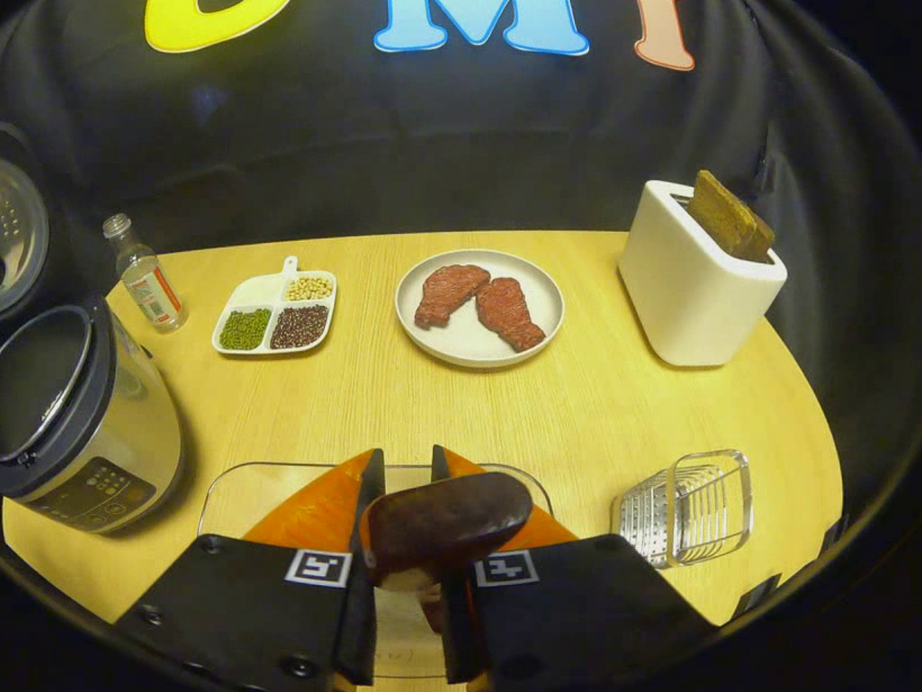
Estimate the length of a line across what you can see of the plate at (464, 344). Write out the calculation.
Actual size ~ 20.6 cm
Edges: (397, 308), (563, 308)
Apparent size = 563 - 397 = 166 px
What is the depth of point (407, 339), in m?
0.415
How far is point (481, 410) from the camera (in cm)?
33.4
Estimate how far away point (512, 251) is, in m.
0.549
